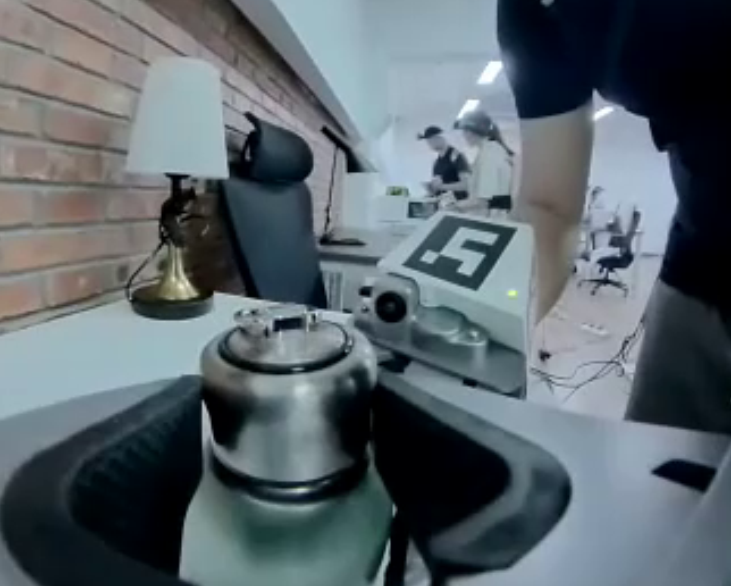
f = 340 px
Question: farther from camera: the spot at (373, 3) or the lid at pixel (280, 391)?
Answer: The spot at (373, 3) lies farther out.

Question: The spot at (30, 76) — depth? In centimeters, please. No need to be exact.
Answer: Estimated at 24 centimetres.

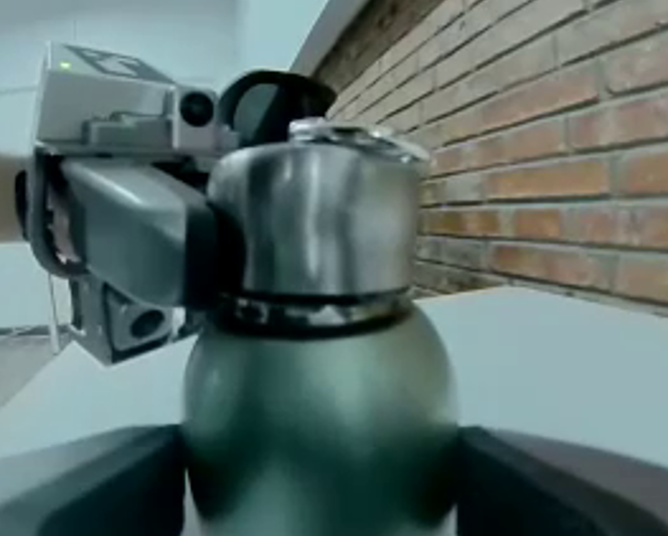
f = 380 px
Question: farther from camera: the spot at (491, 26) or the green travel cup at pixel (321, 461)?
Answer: The spot at (491, 26) lies farther out.

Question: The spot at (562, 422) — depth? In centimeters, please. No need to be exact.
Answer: Estimated at 22 centimetres.

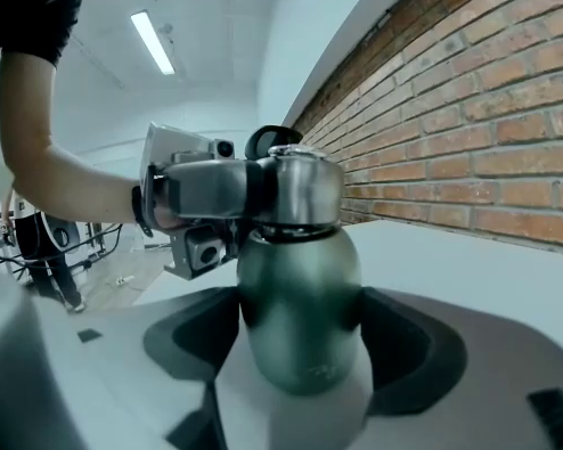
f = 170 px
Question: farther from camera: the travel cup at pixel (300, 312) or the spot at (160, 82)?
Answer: The spot at (160, 82) lies farther out.

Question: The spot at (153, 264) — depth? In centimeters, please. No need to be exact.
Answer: Estimated at 226 centimetres.

